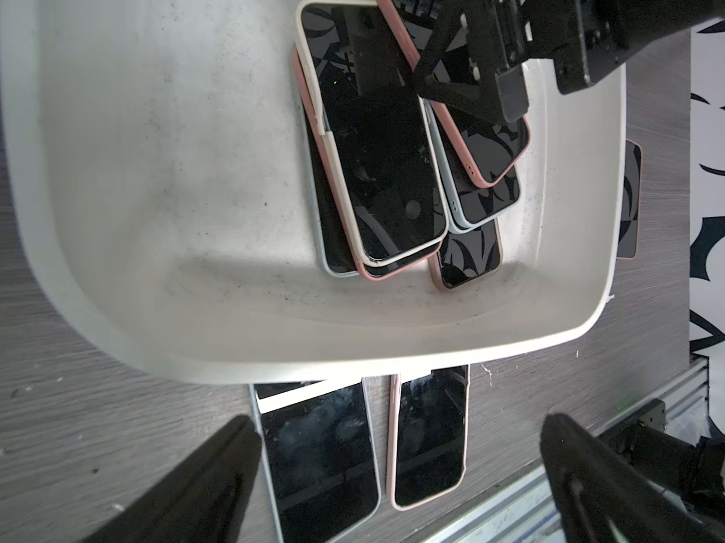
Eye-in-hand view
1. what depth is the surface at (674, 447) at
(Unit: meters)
About 0.351 m.
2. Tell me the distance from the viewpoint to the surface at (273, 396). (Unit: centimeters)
I'd estimate 20.8 cm.
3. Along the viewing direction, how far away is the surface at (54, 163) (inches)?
4.2 in, roughly.
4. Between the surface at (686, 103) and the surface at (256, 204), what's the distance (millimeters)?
My estimate is 719 mm.
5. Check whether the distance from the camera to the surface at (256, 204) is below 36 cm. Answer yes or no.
Yes
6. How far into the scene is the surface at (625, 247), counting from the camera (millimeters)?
Looks like 384 mm.
